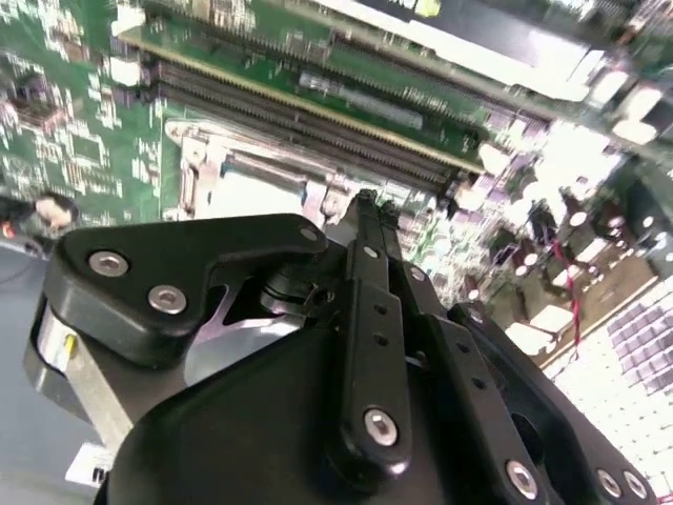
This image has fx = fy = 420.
How far away from the viewer does the spot at 597,443 sit? (Unit: centimetres) Return JSON.
Answer:
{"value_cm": 8.5}
Would you say the spot at 150,68 lies more than 30 cm from where the camera is? Return JSON.
Answer:
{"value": false}
Camera distance of the spot at 465,164? (Unit: centimetres) Return JSON.
Answer:
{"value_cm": 14.7}
Between the spot at 478,124 and the spot at 570,332, how far is it? (Unit: centimetres) Return JSON.
Answer:
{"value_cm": 11.1}
For this image, determine the depth of the spot at 478,124. (Unit: centimetres) Return JSON.
Answer:
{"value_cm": 16.9}
Estimate how far the spot at 150,68 lies from the spot at 36,162 in the physical scene. (Unit: centimetres) Return JSON.
Answer:
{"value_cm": 10.6}
Quick one: depth of the spot at 648,91? (Unit: centimetres) Return JSON.
Answer:
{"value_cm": 9.8}
Is the spot at 36,162 more distant from the camera than 37 cm? Return JSON.
Answer:
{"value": false}
